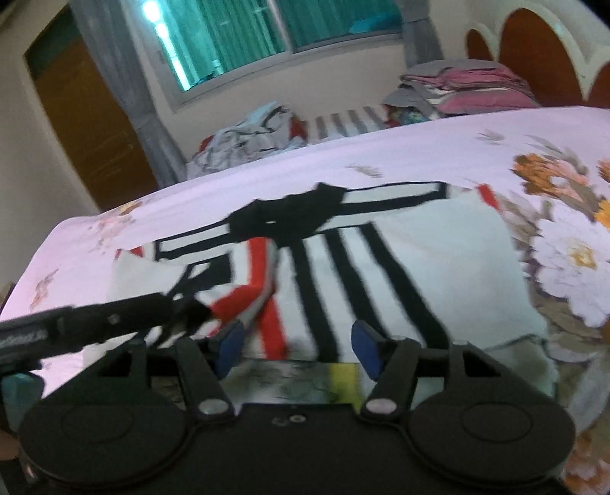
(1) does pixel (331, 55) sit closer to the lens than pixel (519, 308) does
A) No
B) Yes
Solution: A
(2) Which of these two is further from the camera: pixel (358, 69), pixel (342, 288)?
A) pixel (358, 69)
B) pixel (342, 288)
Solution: A
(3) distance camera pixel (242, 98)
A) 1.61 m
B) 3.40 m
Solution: A
